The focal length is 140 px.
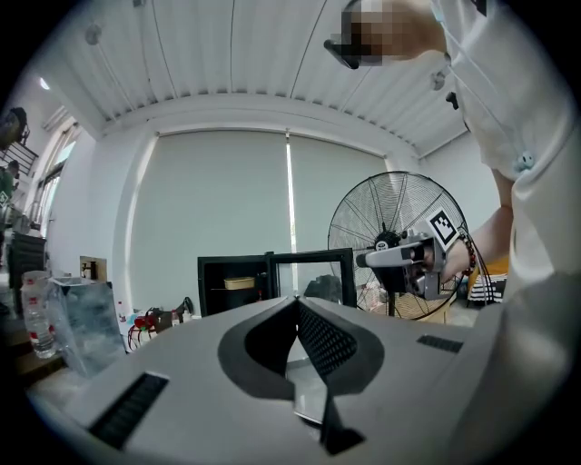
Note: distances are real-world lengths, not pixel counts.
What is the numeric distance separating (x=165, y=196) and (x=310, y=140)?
1809mm

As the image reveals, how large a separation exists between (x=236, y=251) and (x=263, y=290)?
1.783 feet

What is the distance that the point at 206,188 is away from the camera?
1.191 meters

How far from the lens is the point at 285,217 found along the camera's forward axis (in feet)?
4.412

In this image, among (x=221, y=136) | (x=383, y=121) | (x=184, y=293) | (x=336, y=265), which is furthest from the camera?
(x=383, y=121)

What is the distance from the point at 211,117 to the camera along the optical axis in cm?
118.4

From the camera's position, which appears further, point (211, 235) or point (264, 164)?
point (264, 164)

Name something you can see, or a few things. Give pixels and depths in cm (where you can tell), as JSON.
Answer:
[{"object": "black fridge", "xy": [213, 289], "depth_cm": 62.6}, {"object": "large standing fan", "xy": [399, 239]}, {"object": "yellow container", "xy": [239, 283], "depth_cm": 64.5}]

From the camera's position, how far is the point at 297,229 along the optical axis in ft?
4.447

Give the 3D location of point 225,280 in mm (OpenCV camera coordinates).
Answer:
(-362, 269, 682)

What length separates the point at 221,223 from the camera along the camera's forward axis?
118.3 centimetres

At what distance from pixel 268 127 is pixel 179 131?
3.645 feet

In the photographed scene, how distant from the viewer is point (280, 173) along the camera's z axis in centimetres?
141.0

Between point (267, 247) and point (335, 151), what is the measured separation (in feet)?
5.043

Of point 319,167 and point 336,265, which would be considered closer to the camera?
point 336,265

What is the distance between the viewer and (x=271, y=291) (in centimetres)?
59.4

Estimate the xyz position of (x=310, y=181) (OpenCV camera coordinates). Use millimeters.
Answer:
(213, -561, 1482)

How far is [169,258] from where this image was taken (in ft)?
3.283
